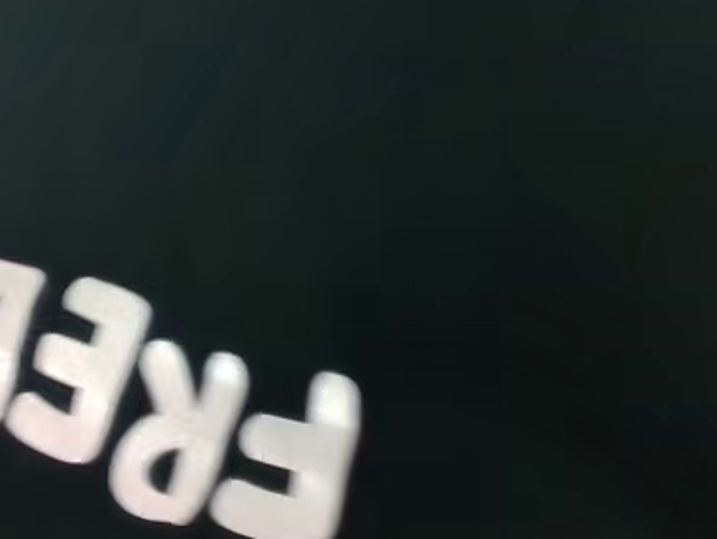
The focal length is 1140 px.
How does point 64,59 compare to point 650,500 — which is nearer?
point 650,500

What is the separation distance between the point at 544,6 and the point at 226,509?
0.169 metres

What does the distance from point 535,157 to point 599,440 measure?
8.1 centimetres

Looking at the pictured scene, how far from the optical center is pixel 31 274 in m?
0.362

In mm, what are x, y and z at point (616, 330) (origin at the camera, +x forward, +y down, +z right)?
(288, 15, 63)

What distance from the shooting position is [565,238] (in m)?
0.303

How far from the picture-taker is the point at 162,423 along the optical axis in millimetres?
323

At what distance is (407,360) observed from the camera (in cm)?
30.4

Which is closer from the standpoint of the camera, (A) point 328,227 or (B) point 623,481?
(B) point 623,481

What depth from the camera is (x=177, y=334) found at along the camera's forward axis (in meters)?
0.333

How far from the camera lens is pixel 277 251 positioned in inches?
13.09

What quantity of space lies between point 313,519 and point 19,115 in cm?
18.8

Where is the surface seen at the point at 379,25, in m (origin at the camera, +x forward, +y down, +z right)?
(0.354, -0.076, 0.006)

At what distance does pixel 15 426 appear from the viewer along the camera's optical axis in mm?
341

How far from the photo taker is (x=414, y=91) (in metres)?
0.339

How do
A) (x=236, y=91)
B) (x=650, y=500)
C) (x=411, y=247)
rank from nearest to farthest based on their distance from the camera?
1. (x=650, y=500)
2. (x=411, y=247)
3. (x=236, y=91)

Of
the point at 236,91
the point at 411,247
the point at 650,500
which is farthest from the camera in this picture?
the point at 236,91

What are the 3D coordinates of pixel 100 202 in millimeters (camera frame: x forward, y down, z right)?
(365, -22, -84)

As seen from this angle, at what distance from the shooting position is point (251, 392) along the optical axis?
0.317 m

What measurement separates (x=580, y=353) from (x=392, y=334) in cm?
5.0

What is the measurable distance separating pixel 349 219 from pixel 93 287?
0.281 feet
